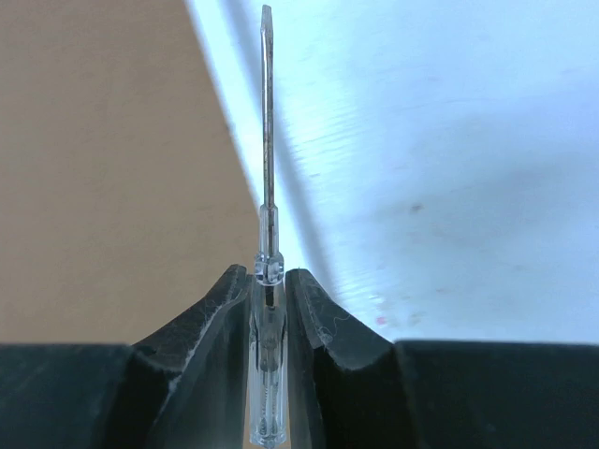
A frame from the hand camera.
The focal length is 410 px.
Tell me the distance from the viewpoint to the spot at <170, 296>. Give it in cm. Digits only.

26.4

Under 2 cm from the camera, the spot at <536, 388>?

No.

Judging from the image, how far is the spot at <402, 78> from the spot at <536, 388>? Give it in cm. Digits only.

22.7

Along the viewing direction, how far away is the spot at <216, 85>? Give it in cm. Digits only.

23.6

Estimate the distance that separates the spot at <170, 296> and the spot at <415, 176>. Give it in cm. Digits only.

17.2

Depth estimate for the spot at <402, 78>, please. Give it in cm. Digits only.

23.4

